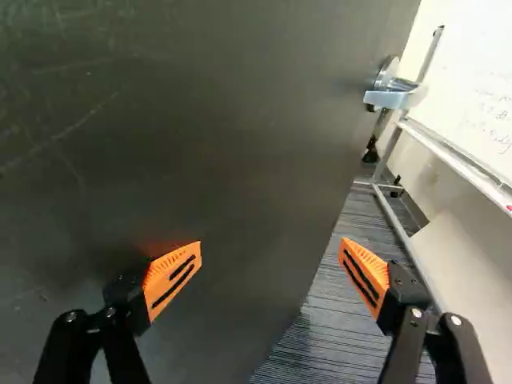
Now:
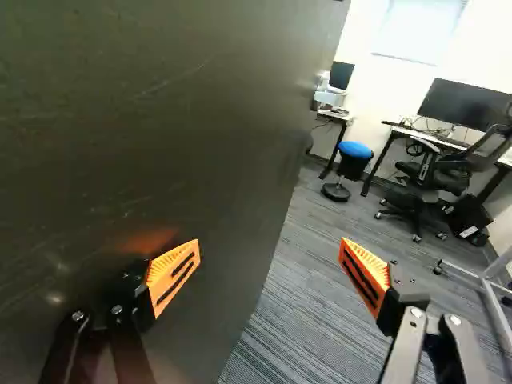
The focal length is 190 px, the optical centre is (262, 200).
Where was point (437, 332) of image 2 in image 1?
on the gripper
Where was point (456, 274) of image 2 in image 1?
[356, 187]
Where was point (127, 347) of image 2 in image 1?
on the gripper
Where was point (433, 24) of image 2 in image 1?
out of view
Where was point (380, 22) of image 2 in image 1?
out of view
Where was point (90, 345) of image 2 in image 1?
on the gripper
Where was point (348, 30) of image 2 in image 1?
out of view
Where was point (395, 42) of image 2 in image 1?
out of view
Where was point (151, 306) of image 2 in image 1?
on the gripper
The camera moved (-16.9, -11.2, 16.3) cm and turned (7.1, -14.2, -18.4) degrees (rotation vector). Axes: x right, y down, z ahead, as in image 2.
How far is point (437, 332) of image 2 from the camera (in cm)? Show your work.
Match in image 1: it moves with the camera, so can't triangulate
Depth by eye: about 9.7 cm
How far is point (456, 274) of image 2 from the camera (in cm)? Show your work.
Match in image 1: (356, 187)
Lens distortion: too large to triangulate
Depth by eye: about 138.4 cm
